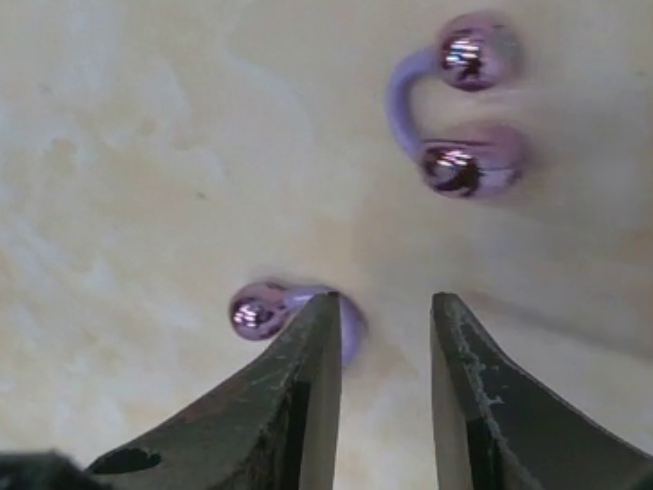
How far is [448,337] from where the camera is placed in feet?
0.409

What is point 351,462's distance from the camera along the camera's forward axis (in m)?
0.200

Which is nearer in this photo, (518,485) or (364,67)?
(518,485)

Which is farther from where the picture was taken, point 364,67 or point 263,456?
point 364,67

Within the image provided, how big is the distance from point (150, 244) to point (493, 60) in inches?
3.75

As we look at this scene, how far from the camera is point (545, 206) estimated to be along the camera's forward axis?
14.1 cm

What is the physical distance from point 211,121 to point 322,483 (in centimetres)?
7.3

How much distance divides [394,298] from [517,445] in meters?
0.087

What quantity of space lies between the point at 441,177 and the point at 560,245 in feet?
0.105

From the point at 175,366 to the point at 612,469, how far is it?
0.480ft

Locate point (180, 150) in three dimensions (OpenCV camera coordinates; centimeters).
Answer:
(-3.0, -2.0, 16.5)

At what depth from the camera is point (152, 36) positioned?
0.152 metres

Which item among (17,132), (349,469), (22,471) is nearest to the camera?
(22,471)

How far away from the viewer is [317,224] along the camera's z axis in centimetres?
16.2

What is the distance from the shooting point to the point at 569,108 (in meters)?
0.129

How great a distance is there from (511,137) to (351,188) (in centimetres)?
3.6

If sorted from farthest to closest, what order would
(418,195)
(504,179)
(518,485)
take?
(418,195), (504,179), (518,485)

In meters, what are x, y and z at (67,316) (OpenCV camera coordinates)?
(-0.066, 0.018, 0.207)

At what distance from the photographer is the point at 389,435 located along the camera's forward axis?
0.621ft

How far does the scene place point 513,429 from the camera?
85 millimetres

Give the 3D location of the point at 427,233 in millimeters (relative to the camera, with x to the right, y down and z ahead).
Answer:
(20, -2, 154)

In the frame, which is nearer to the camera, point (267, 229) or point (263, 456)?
point (263, 456)

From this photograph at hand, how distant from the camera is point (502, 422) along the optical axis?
8.7 centimetres
